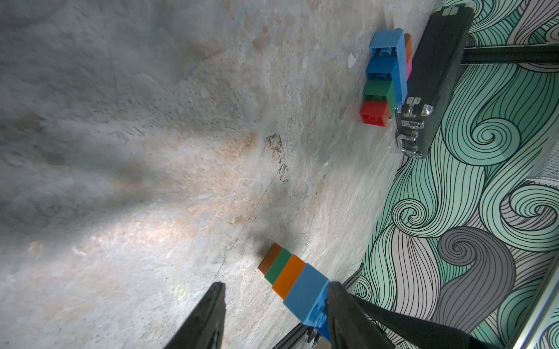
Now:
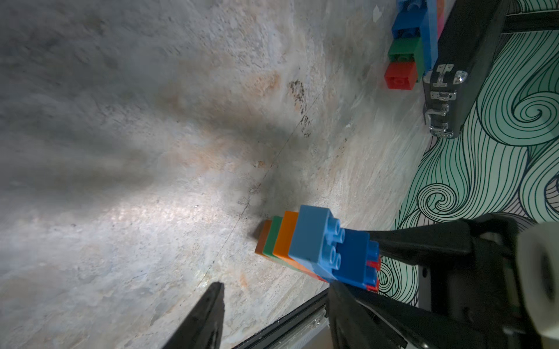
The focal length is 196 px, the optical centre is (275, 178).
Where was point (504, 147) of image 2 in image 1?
[465, 167]
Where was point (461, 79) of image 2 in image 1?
[428, 112]
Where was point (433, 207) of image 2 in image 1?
[406, 221]
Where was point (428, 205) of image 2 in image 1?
[401, 219]
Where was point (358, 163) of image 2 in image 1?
[337, 194]
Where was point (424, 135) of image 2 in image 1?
[397, 155]
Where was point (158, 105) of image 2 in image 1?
[116, 190]
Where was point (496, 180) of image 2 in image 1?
[460, 196]
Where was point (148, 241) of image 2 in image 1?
[106, 331]
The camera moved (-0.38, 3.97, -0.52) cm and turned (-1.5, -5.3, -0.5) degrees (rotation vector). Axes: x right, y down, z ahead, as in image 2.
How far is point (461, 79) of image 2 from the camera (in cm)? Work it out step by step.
Match in image 1: (428, 112)
Lens distortion: small, but non-square pixels can throw off triangulation
Depth ≈ 34.2 cm
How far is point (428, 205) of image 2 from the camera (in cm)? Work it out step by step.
Match in image 1: (401, 219)
Lens distortion: small
Corrected for the turn = (401, 219) rotated by (1.5, 5.3, 0.5) degrees = (427, 217)
Parallax in y = 217 - 205 = 12 px
Pixels from centre = 217 - 178 = 39 px
Depth = (focal length × move down - pixels from centre × move ahead) / parallax = (196 × 3.97 - 39 × (-0.52)) / 12 = (778.12 - (-20.28)) / 12 = 798.4 / 12 = 66.5 cm
